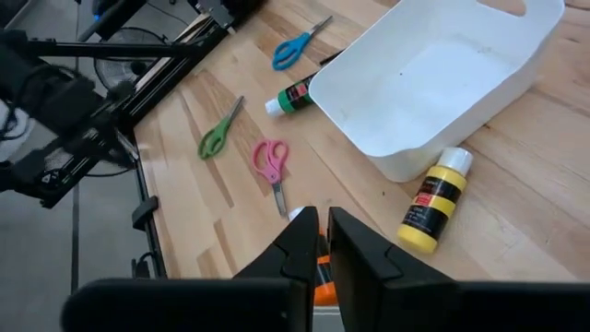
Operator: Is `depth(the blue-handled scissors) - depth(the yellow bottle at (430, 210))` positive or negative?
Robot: Positive
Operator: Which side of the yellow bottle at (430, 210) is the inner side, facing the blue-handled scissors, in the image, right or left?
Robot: Left
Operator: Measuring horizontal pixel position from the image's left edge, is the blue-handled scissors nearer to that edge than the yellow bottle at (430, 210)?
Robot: Yes
